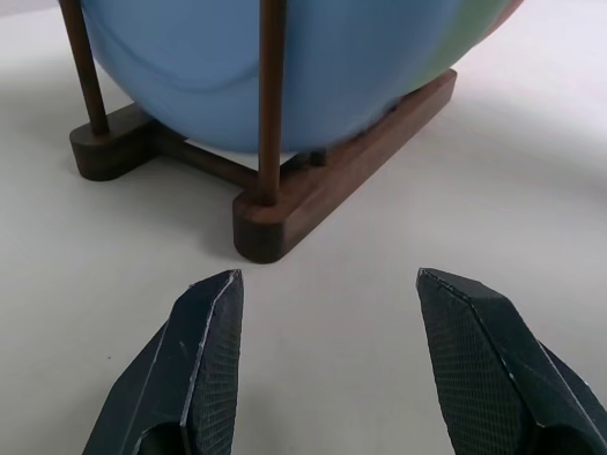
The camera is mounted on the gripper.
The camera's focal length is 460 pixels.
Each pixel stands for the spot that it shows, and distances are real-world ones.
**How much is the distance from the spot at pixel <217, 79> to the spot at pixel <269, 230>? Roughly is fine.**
~6 cm

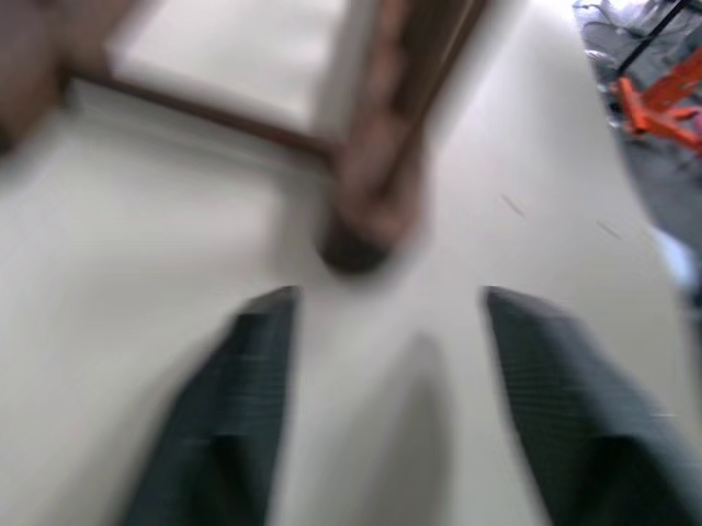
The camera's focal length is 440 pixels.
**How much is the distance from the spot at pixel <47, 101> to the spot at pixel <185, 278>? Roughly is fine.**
~6 cm

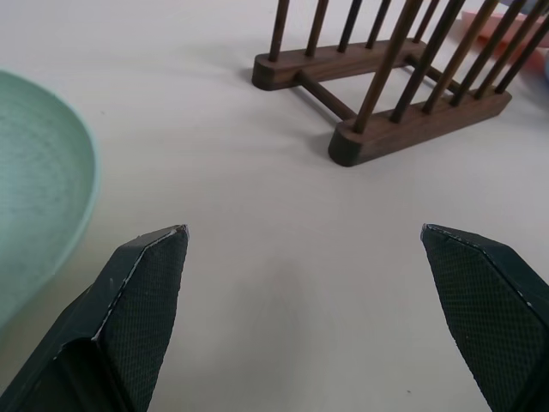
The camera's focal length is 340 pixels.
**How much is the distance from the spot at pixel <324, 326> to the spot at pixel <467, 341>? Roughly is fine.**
~7 cm

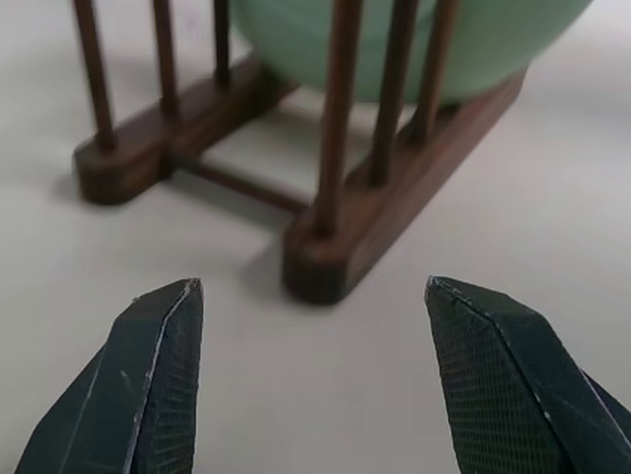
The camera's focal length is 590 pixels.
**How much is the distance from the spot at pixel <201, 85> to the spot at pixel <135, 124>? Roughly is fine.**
~5 cm

